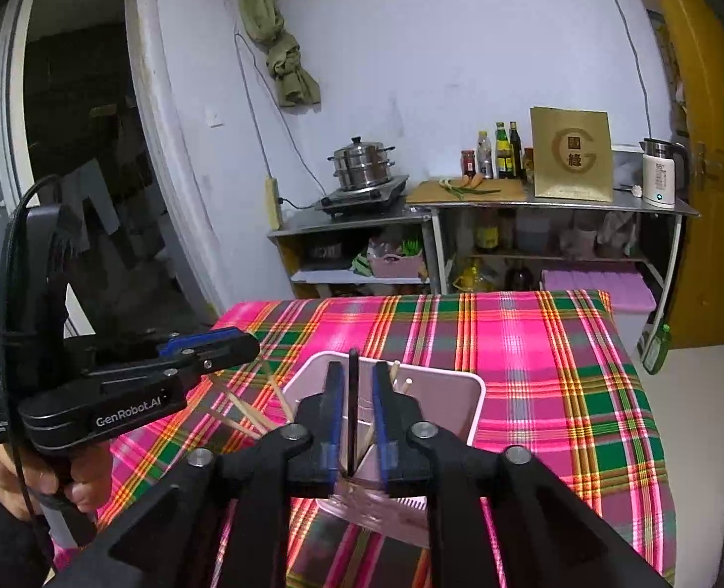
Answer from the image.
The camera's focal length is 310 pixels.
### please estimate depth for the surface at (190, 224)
1045 millimeters

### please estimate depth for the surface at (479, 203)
932 millimeters

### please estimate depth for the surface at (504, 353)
386 millimeters

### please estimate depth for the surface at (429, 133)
1276 millimeters

